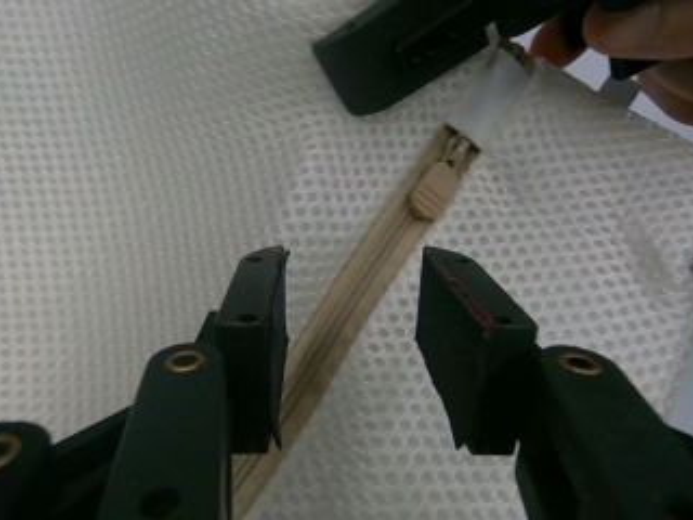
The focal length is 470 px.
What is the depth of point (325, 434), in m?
0.13
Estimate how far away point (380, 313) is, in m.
0.13
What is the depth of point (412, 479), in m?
0.12
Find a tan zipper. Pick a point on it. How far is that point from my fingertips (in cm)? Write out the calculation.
Where the fingertips would meet: at (347, 291), depth ≈ 11.4 cm
Tan zipper: at (423, 196), depth ≈ 13.5 cm
Forward = object depth - fingertip depth = 13.5 - 11.4 = 2.1 cm
Right of the fingertips ≈ 2.4 cm
Down from the fingertips ≈ -2.6 cm
Total distance = √(forward² + right² + down²) = √(2.1² + 2.4² + (-2.6)²) = 4.1 cm
